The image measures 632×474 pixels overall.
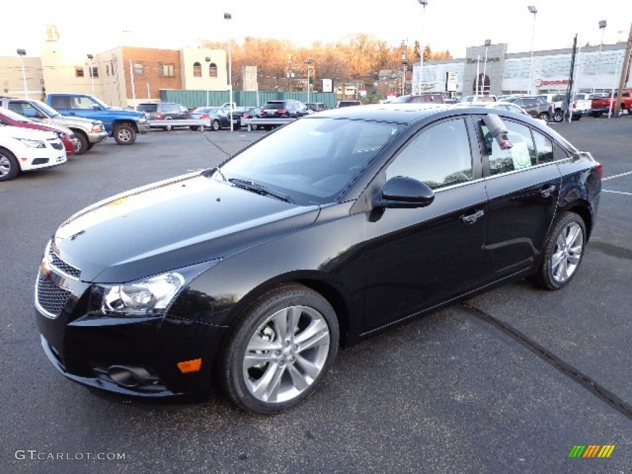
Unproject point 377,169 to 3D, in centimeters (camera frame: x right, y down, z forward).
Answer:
(38, -41, 311)

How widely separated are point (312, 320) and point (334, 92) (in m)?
59.1

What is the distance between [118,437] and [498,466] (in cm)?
187

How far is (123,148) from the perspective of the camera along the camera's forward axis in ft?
60.0

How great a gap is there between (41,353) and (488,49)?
66339 mm

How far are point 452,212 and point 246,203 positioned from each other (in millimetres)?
1364

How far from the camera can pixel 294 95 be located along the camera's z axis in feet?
194

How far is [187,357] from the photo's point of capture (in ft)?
7.97

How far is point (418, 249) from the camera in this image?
323cm

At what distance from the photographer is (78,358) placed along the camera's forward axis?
2.48 meters

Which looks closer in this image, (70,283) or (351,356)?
(70,283)

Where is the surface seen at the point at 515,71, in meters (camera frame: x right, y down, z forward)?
(23.21, -19.19, 58.94)

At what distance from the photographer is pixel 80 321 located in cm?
243

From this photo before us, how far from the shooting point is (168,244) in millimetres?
2580

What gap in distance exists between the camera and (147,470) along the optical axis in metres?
2.36

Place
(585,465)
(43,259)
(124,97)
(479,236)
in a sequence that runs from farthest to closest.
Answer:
(124,97), (479,236), (43,259), (585,465)

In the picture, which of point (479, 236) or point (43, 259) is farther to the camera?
point (479, 236)

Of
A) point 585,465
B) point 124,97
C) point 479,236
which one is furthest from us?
point 124,97

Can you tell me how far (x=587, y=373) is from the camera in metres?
3.19

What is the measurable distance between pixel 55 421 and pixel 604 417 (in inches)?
116

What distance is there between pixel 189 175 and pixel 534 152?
284 cm

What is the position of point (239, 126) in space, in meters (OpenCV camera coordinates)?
(-4.86, -6.97, 32.06)
